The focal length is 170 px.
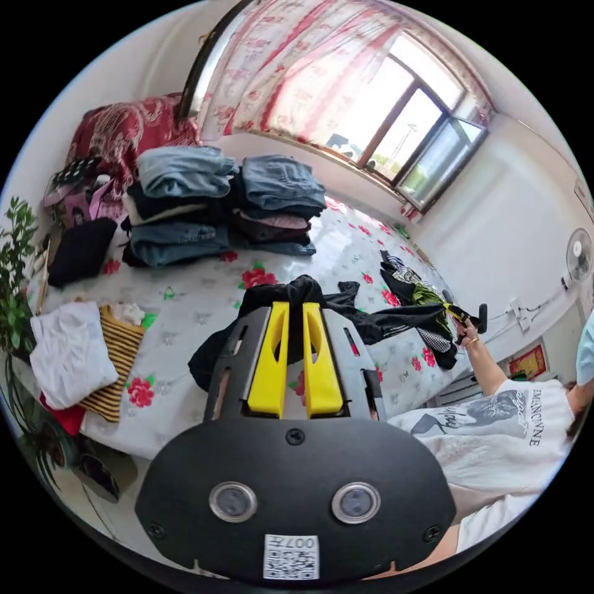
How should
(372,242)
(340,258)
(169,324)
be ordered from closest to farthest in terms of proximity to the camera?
(169,324) → (340,258) → (372,242)

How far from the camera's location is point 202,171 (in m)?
0.396

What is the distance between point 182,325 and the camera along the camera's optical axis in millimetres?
490

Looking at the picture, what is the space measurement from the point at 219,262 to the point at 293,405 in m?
0.620

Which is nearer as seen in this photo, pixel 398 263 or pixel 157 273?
pixel 157 273

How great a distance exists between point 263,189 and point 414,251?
231.7 cm

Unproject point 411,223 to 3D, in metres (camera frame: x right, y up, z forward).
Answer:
(1.753, 1.214, 2.229)

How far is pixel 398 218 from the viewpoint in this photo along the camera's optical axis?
7.256 ft

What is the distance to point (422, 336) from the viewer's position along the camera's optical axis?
100.8 centimetres

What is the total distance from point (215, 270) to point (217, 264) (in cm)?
3.5

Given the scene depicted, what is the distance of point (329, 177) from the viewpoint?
161.7 centimetres

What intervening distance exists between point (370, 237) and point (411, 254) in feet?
2.713

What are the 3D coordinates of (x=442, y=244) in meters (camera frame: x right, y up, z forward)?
(1.977, 0.771, 1.831)

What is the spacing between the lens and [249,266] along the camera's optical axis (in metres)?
0.742

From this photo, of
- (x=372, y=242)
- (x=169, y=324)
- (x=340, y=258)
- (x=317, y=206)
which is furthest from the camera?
(x=372, y=242)

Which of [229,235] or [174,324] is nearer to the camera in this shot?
[174,324]

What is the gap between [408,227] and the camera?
229.7 centimetres

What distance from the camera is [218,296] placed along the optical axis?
1.971 feet

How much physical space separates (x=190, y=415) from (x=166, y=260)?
0.493 metres

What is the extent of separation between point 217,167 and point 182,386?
0.675m

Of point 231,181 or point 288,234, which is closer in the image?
point 231,181

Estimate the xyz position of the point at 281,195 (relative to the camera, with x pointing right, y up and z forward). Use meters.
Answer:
(-0.067, 0.396, 0.583)

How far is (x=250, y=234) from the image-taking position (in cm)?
70.5
